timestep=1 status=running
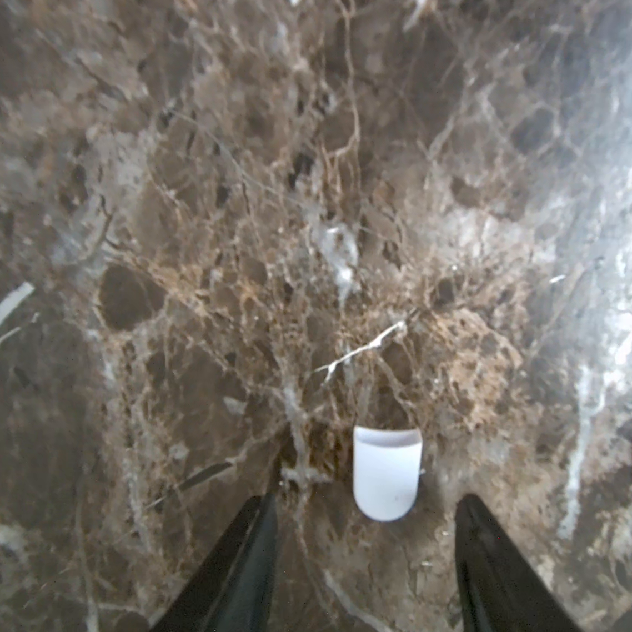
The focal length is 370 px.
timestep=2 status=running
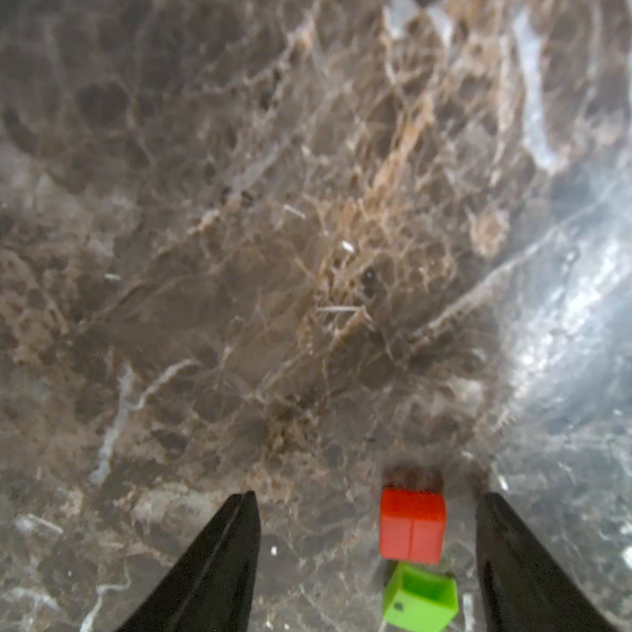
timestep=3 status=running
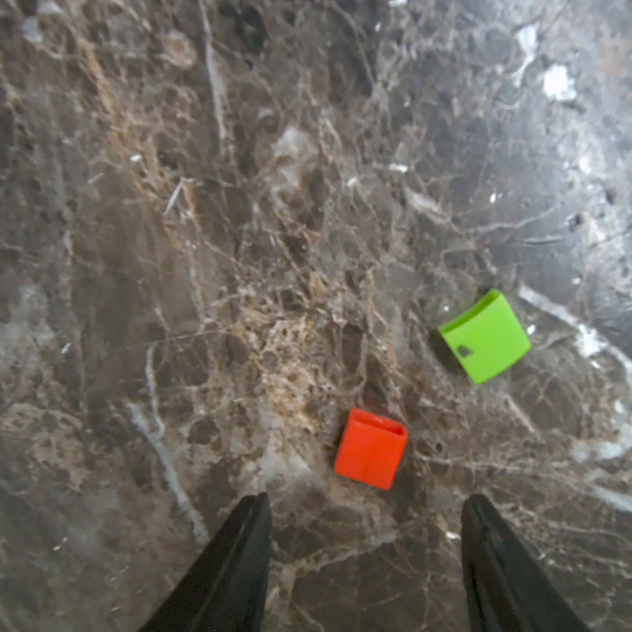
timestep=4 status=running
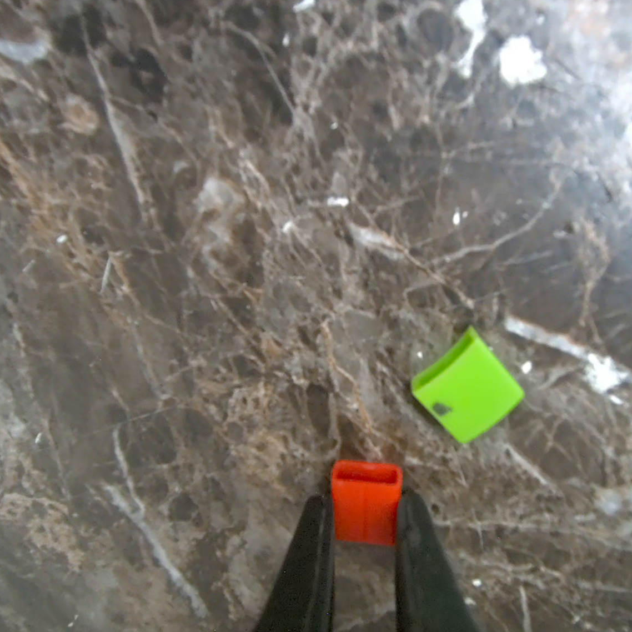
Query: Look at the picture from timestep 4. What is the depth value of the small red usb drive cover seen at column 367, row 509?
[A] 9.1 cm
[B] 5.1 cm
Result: [A]
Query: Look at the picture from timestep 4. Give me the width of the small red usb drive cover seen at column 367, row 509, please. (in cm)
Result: 1.6 cm
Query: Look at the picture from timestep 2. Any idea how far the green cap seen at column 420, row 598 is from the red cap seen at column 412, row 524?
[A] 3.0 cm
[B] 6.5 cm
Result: [A]
